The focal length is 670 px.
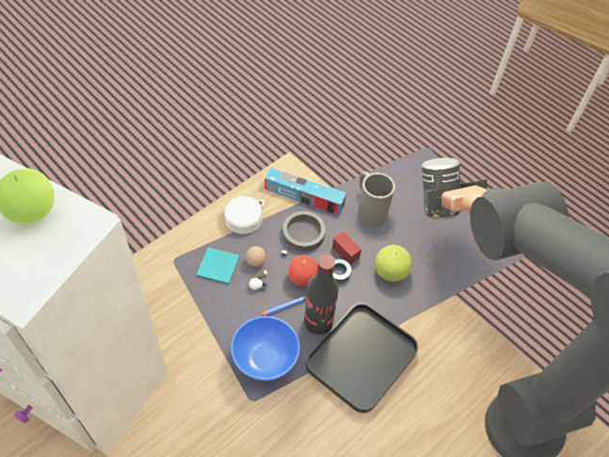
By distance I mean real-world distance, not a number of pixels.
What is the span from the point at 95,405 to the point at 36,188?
40.3 cm

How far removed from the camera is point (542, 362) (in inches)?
92.21

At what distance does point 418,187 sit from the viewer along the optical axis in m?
1.58

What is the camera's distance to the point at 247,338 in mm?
1319

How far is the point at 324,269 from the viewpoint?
1.17m

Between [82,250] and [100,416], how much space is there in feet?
1.24

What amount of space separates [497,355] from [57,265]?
0.89 m

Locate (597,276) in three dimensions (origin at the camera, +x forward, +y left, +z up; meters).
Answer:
(0.874, -0.381, -0.063)

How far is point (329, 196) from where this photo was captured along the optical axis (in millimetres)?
1497

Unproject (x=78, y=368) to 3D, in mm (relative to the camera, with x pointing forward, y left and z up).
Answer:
(947, 323, -201)

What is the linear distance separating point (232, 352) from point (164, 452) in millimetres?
216

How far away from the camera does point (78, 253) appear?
33.02 inches

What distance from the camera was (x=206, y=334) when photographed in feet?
4.39

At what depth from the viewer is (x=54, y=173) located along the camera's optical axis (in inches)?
107.20

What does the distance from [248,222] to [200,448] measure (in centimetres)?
48.8

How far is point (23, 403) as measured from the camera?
117.0 cm

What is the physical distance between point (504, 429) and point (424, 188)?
47.8 cm

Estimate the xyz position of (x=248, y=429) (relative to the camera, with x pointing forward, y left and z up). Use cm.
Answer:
(123.3, 10.3, -37.3)
